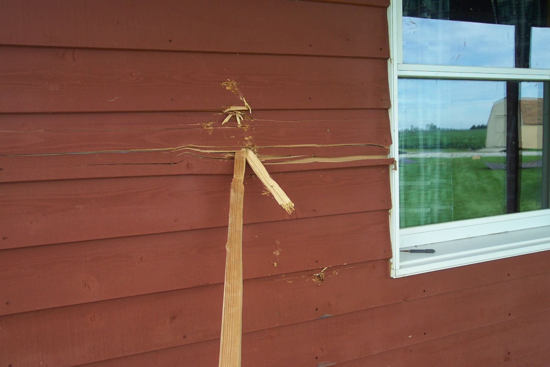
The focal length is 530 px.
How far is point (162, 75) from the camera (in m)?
1.875
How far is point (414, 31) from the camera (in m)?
2.412
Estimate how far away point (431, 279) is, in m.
2.334
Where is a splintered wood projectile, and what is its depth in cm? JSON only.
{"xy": [269, 182], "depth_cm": 173.5}
